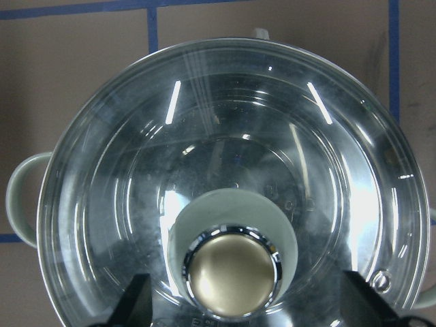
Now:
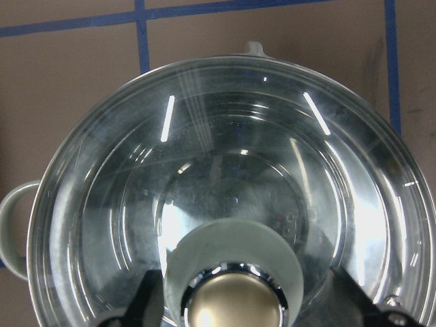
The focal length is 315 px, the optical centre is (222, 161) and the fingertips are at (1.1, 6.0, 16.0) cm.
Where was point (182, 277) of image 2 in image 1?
[184, 240]
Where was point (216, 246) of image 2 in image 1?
[216, 213]
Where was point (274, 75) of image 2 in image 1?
[278, 58]
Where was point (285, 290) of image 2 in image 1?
[280, 257]
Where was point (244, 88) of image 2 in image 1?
[249, 70]
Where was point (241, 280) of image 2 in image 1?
[240, 241]
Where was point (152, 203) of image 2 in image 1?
[156, 183]
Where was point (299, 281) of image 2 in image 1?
[294, 249]
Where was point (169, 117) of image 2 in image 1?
[174, 99]
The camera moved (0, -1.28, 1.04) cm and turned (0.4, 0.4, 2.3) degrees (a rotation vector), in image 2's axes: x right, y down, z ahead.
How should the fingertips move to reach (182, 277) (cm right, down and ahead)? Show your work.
Same point in image 1: (184, 240)
Lens distortion: small
With the camera's turn undone = (184, 240) rotated by (-0.4, -0.4, -2.3) degrees = (185, 244)
Shift in y = 244 − 277 = -33 px
Pixels from centre = 244 − 161 = 83 px
Depth = (focal length × move down − pixels from centre × move ahead) ÷ shift = (315 × (-1.28) − 83 × 1.04) ÷ (-33) = (-403.2 − 86.32) ÷ (-33) = -489.52 ÷ (-33) = 14.8 cm
Right of the camera = (x − centre x) × depth ÷ focal length = (182 − 222) × 14.8 ÷ 315 = -1.9 cm
Down from the camera = (y − centre y) × depth ÷ focal length = (277 − 161) × 14.8 ÷ 315 = 5.5 cm
Offset = (right, down, depth) − fingertips = (-1.9, 5.5, 14.8) − (1.1, 6.0, 16.0) = (-3.0, -0.5, -1.2) cm
Between the fingers? maybe
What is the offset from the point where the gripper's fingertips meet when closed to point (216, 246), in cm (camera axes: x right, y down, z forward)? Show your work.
Same point in image 1: (216, 213)
Lens distortion: small
With the camera's turn undone = (216, 213) rotated by (-0.4, -0.4, -2.3) degrees = (216, 216)
Shift in y = 216 − 246 = -30 px
Pixels from centre = 216 − 161 = 55 px
Depth = (focal length × move down − pixels from centre × move ahead) ÷ shift = (315 × (-1.28) − 55 × 1.04) ÷ (-30) = (-403.2 − 57.2) ÷ (-30) = -460.4 ÷ (-30) = 15.3 cm
Right of the camera = (x − centre x) × depth ÷ focal length = (216 − 222) × 15.3 ÷ 315 = -0.3 cm
Down from the camera = (y − centre y) × depth ÷ focal length = (246 − 161) × 15.3 ÷ 315 = 4.1 cm
Offset = (right, down, depth) − fingertips = (-0.3, 4.1, 15.3) − (1.1, 6.0, 16.0) = (-1.4, -1.9, -0.7) cm
Between the fingers? no
